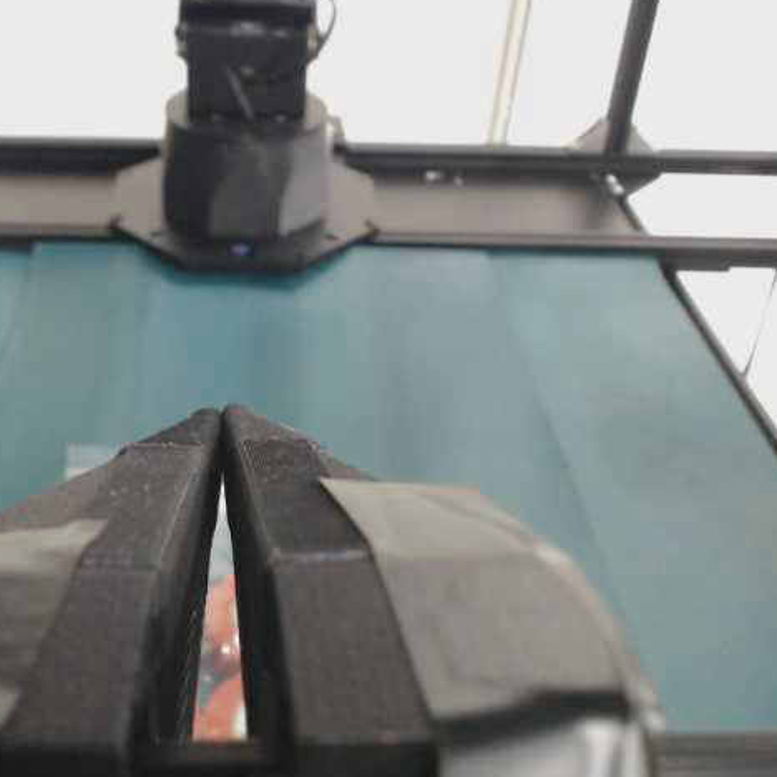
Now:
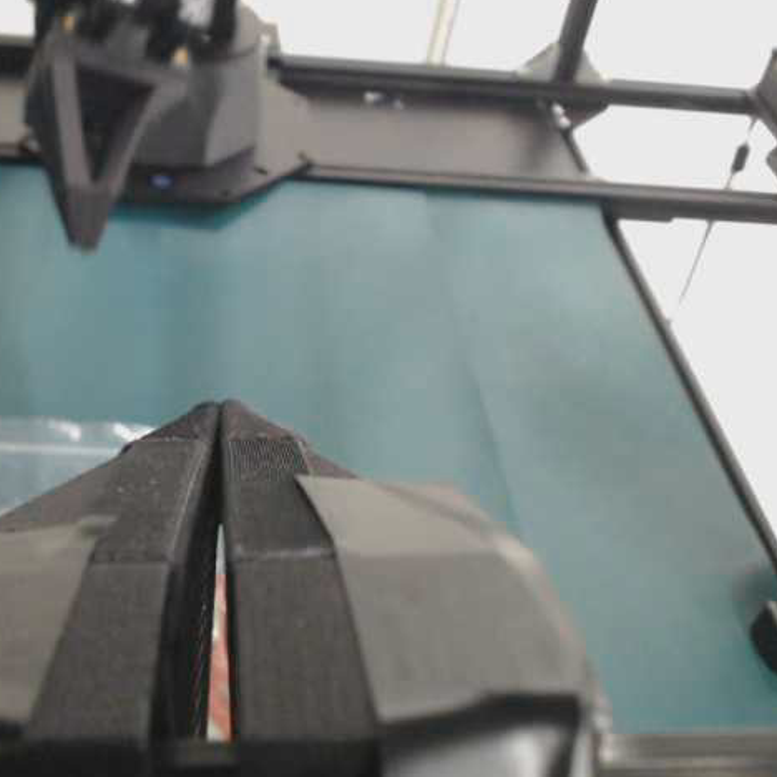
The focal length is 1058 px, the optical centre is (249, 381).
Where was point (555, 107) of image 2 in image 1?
[608, 177]
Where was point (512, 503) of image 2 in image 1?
[587, 518]
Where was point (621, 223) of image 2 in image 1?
[679, 273]
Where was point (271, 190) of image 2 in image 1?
[342, 253]
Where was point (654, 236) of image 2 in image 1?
[713, 284]
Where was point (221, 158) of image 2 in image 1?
[294, 228]
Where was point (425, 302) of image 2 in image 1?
[494, 347]
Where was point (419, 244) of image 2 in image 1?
[484, 298]
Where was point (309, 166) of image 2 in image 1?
[376, 233]
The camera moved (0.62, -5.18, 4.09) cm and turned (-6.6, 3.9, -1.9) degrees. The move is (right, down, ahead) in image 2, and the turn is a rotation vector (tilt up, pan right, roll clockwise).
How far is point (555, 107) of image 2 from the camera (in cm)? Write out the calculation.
In image 1: (608, 177)
Lens distortion: small
Without the rotation = (608, 177) rotated by (6.6, -3.9, 1.9) degrees = (547, 64)
Disparity in y = 64 − 107 = -43 px
Pixels from centre = 64 − 381 = -317 px
Depth = (focal length × move down − pixels from centre × move ahead) / disparity = (1058 × (-5.18) − (-317) × 4.09) / (-43) = (-5480.44 − (-1296.53)) / (-43) = -4183.91 / (-43) = 97.3 cm
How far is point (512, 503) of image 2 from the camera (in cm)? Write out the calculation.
In image 1: (587, 518)
Lens distortion: small
Without the rotation = (587, 518) rotated by (6.6, -3.9, 1.9) degrees = (504, 404)
Disparity in y = 404 − 503 = -99 px
Pixels from centre = 404 − 381 = 23 px
Depth = (focal length × move down − pixels from centre × move ahead) / disparity = (1058 × (-5.18) − 23 × 4.09) / (-99) = (-5480.44 − 94.07) / (-99) = -5574.51 / (-99) = 56.3 cm
